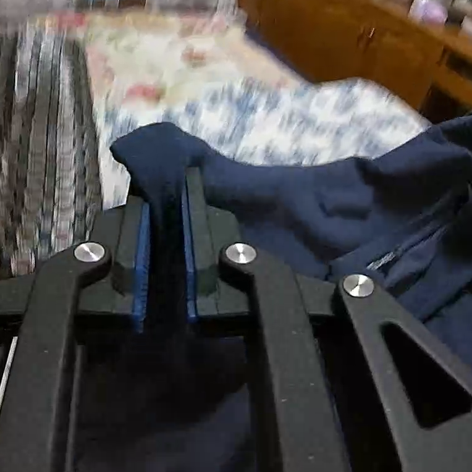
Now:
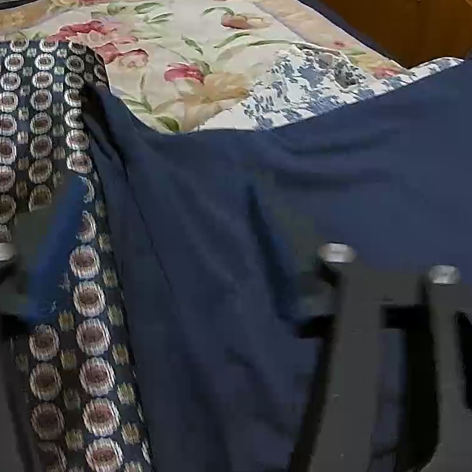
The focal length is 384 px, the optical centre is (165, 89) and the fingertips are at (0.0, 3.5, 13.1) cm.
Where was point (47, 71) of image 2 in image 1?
[48, 52]
